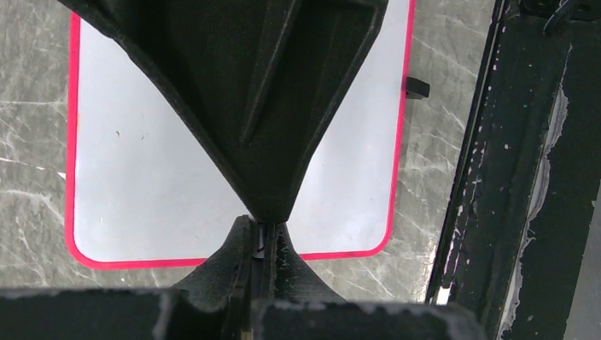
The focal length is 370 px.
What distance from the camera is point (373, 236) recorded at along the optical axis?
35.7 centimetres

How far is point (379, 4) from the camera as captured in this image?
0.320 ft

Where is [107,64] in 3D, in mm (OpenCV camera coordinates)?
(-131, -71, 244)

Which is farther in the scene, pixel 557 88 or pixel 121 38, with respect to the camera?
pixel 557 88

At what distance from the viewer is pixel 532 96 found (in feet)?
1.211

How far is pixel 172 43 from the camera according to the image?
0.307ft

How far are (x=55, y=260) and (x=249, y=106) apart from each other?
0.427m

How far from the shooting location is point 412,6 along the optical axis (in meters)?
0.355

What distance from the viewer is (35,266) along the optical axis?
1.358ft

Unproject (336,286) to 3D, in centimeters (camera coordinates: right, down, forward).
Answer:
(3.7, 12.1, 38.0)

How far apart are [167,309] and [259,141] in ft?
0.272

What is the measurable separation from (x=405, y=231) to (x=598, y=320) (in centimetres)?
19.0

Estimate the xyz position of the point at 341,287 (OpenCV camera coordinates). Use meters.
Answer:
(0.042, 0.122, 0.379)

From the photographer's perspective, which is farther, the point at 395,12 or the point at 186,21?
the point at 395,12

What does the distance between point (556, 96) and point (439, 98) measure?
106 millimetres

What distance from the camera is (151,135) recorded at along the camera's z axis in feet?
0.853

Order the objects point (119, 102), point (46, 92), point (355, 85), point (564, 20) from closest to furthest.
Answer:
point (119, 102) → point (355, 85) → point (564, 20) → point (46, 92)

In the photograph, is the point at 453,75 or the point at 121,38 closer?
the point at 121,38

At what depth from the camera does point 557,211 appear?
358 millimetres

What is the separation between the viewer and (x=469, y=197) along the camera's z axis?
0.370 m

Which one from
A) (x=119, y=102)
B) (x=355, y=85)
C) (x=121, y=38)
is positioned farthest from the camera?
(x=355, y=85)

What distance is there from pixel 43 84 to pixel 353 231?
399 millimetres

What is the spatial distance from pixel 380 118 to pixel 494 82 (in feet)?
0.409
